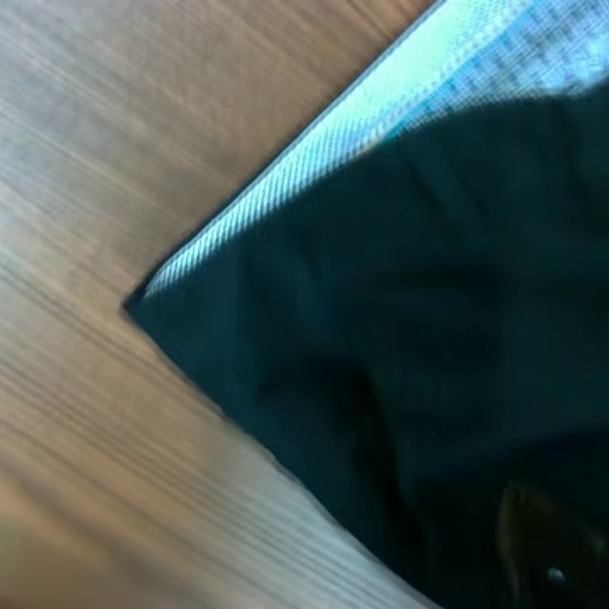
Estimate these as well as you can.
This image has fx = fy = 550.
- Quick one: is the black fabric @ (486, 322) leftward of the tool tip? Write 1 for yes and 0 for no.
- 0
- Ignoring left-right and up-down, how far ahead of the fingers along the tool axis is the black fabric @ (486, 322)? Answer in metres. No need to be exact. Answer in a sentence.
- I'd say 0.12m.
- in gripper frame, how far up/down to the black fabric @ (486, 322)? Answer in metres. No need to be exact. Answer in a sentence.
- Shift 0.03m down.
